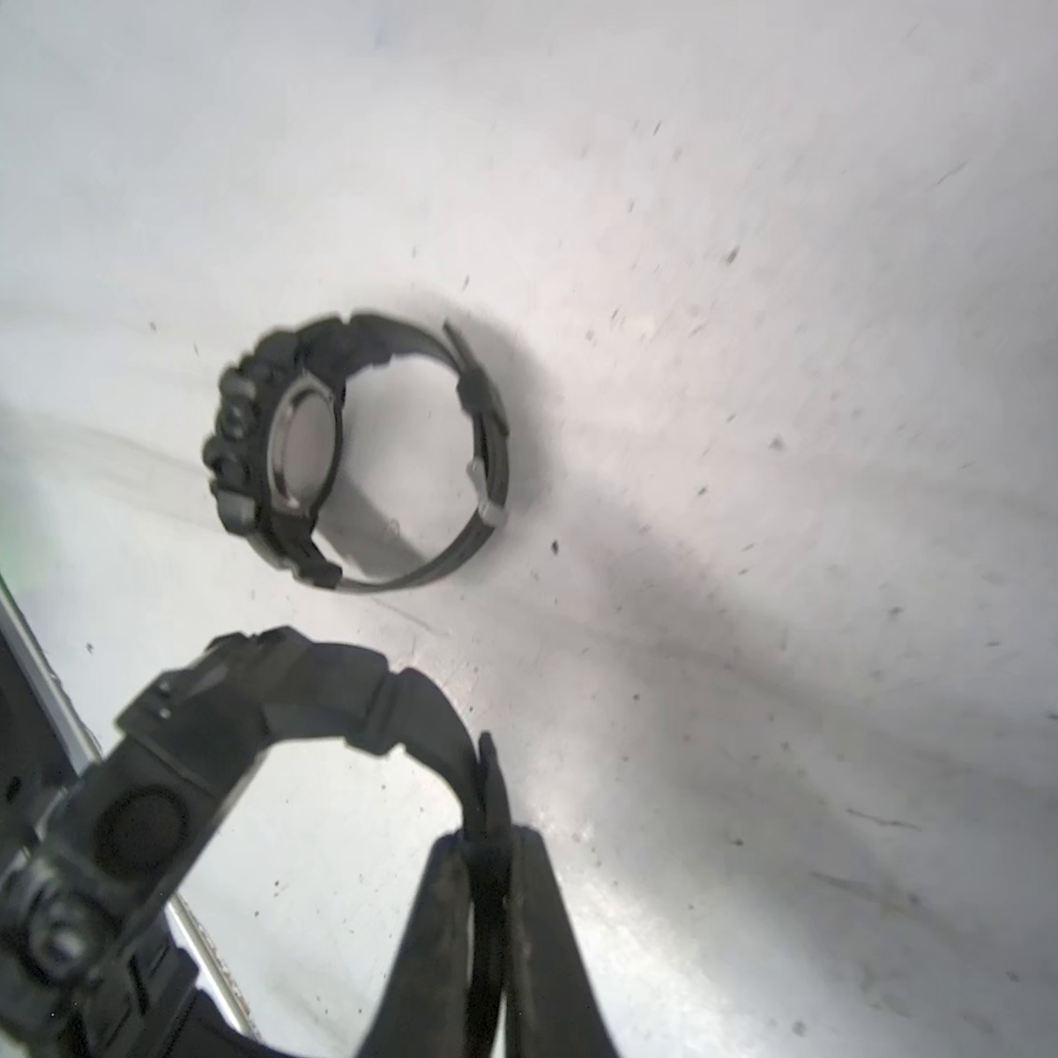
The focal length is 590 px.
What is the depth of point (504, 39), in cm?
18.0
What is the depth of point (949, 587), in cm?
13.3
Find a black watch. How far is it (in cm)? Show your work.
Location: (274, 446)
Opposite edges: (213, 477), (508, 431)
Span in the image = √((508 − 213)² + (477 − 431)²) = 299 px
Physical span ≈ 8.4 cm
Depth = focal length × physical span ÷ span in the image = 590 × 8.4 ÷ 299 = 16.6 cm
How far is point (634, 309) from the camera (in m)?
0.16
